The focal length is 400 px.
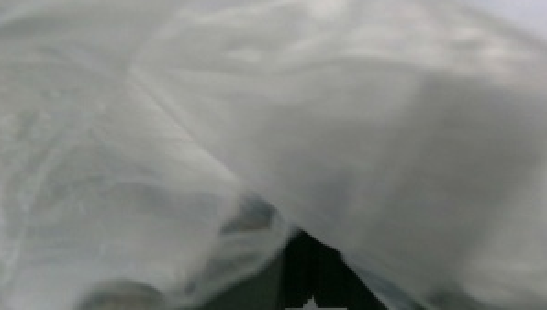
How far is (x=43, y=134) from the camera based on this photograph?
0.415ft

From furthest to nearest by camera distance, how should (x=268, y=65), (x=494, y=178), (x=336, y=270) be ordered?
(x=268, y=65), (x=494, y=178), (x=336, y=270)

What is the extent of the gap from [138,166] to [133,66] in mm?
38

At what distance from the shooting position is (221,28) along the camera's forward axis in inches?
5.31

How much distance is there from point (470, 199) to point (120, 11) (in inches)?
5.06

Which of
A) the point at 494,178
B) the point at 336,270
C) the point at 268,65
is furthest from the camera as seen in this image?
the point at 268,65

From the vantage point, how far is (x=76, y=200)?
0.11 meters

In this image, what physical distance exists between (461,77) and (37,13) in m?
0.15

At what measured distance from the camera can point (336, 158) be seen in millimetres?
108

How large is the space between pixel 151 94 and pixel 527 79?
4.44 inches

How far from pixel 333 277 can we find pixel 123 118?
0.08m

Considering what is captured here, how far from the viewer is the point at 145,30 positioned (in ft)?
0.45

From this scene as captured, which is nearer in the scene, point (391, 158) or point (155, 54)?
point (391, 158)

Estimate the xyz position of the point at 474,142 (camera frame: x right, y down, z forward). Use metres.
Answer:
(0.056, -0.004, 0.111)

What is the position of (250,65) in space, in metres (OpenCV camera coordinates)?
(-0.007, -0.029, 0.127)

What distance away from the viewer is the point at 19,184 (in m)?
0.12

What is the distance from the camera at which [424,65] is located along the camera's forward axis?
0.12 metres

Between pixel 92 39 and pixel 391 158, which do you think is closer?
pixel 391 158

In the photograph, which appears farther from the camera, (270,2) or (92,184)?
(270,2)

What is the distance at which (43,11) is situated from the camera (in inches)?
5.58

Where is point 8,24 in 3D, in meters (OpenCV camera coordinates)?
(-0.096, -0.047, 0.144)

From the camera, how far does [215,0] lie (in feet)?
0.46

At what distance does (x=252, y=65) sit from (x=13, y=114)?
8.1cm
